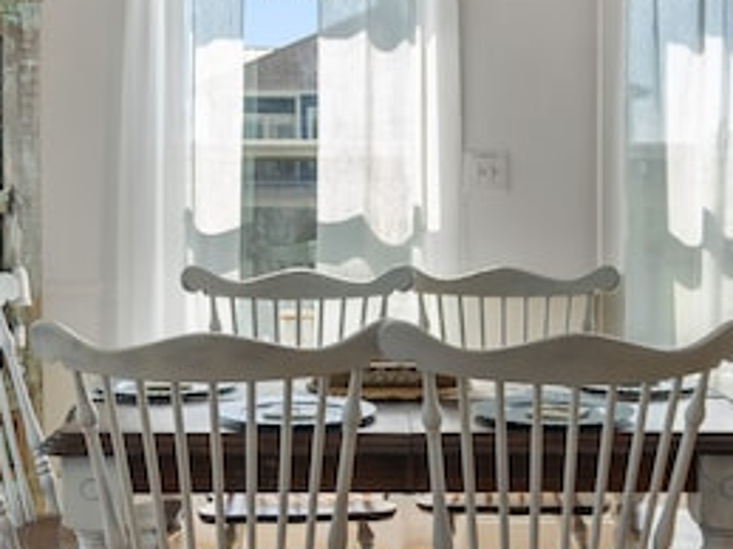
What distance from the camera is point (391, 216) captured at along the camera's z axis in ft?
15.4

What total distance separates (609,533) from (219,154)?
183 centimetres

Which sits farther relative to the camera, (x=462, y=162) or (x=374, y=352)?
(x=462, y=162)

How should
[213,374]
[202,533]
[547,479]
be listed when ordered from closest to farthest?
[213,374] < [547,479] < [202,533]

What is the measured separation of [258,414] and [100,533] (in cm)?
40

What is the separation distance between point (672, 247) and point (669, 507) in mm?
2462

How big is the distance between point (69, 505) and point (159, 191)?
89.0 inches

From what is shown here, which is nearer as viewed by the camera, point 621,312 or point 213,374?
point 213,374

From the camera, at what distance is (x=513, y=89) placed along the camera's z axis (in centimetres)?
475

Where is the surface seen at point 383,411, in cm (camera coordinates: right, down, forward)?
(3, 27, 285)

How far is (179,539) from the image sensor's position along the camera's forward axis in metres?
4.41

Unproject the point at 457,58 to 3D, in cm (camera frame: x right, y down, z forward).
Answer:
(29, -69, 467)

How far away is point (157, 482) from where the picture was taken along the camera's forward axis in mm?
2350

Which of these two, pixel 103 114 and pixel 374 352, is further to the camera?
pixel 103 114

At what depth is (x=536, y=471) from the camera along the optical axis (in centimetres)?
225

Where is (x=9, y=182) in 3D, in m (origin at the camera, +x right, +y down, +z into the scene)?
(-1.02, -0.26, 4.17)

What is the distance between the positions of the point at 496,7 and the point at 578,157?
1.81 feet

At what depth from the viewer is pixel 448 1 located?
15.3ft

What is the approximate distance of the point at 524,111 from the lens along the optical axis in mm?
4748

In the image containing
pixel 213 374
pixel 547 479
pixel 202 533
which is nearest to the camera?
pixel 213 374

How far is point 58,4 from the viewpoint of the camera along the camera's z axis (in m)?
4.71

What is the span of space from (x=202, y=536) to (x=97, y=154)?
1.28 metres

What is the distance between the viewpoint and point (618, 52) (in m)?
4.66
